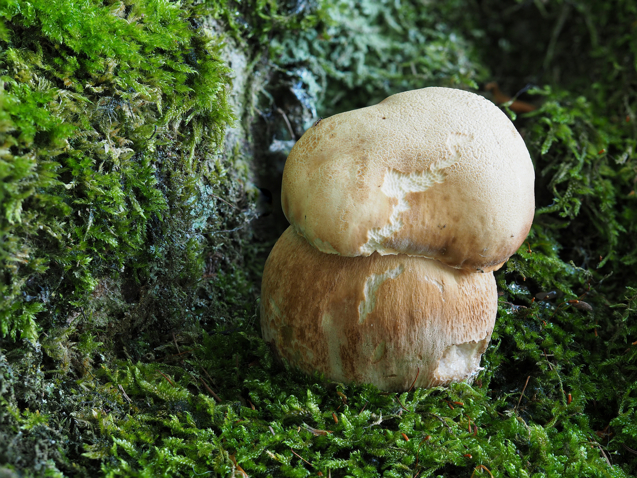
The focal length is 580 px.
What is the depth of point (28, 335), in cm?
15.8
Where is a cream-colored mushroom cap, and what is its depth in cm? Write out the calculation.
Pixel: (413, 181)
Edges: (283, 179), (532, 183)
Apparent size = √((532 - 283)² + (183 - 179)²) = 249 px
Real size ≈ 7.1 cm
Distance = focal length · real size / apparent size = 580 · 7.1 / 249 = 16.5 cm
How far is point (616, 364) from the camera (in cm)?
20.2
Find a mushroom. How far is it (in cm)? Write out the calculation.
Pixel: (398, 238)
Edges: (329, 376), (472, 93)
Apparent size = √((472 - 329)² + (376 - 93)²) = 317 px
Real size ≈ 9.4 cm
Distance = focal length · real size / apparent size = 580 · 9.4 / 317 = 17.2 cm
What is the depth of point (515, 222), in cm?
16.8
